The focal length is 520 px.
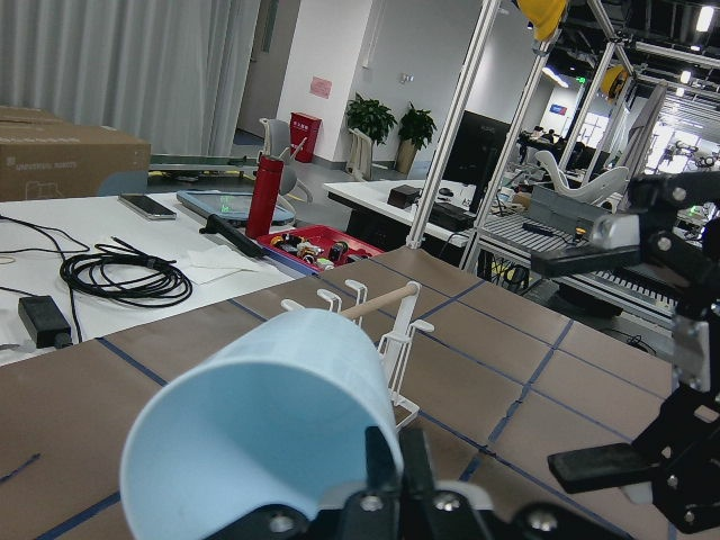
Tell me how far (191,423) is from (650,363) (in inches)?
48.00

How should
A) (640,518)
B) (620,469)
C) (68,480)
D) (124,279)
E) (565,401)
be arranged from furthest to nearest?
(124,279) → (565,401) → (640,518) → (68,480) → (620,469)

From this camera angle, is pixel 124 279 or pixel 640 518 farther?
pixel 124 279

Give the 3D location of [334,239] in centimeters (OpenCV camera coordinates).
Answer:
(-8.2, -9.7, 152.8)

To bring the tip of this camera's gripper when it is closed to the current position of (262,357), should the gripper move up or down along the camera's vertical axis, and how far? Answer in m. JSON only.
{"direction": "up", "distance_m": 0.035}

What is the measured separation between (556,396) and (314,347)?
0.84m

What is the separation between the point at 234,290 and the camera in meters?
1.09

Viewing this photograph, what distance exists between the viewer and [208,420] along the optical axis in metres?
0.18

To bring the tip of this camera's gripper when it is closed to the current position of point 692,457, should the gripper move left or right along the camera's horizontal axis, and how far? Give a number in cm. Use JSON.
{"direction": "right", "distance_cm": 12.3}

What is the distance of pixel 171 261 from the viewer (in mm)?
1091

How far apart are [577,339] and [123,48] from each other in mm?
3630

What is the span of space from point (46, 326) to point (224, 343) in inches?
10.18

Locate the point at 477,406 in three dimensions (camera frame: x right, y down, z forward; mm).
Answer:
(174, 204, 793)

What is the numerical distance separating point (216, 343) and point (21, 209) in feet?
2.40

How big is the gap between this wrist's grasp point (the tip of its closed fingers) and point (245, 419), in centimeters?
6.6

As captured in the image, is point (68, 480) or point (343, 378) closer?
point (343, 378)

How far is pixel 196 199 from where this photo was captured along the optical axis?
1472 mm

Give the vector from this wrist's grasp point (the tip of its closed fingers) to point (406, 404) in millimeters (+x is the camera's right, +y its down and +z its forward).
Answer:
(49, 128, 570)

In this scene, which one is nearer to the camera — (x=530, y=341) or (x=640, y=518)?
(x=640, y=518)

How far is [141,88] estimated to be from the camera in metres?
3.80

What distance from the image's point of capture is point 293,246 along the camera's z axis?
1.34 metres

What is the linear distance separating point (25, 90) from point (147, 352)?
3278 millimetres

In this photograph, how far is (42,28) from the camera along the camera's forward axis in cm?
311.4

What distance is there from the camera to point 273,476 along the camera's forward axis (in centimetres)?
18.6

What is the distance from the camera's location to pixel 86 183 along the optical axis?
2840mm

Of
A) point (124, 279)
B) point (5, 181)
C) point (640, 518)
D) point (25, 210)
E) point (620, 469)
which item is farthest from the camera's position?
point (5, 181)

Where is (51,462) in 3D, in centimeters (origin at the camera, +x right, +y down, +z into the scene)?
(-29.2, 17.9, 48.8)
